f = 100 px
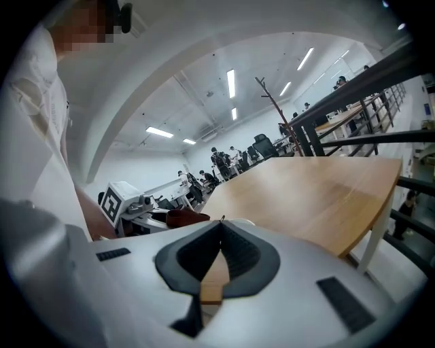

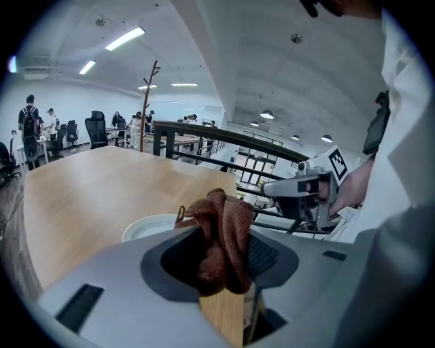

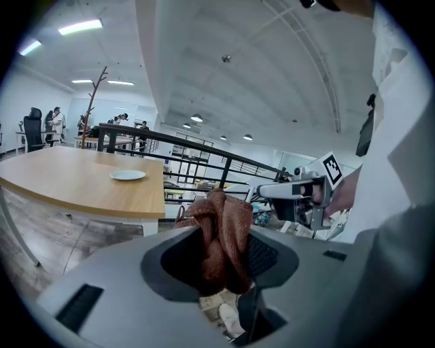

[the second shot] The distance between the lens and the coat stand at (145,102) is 0.85 meters.
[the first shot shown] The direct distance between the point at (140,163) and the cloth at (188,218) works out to 4.69 meters.
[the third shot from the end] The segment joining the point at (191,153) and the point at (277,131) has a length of 4.84 meters.
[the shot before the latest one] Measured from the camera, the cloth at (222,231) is 0.08 meters away.
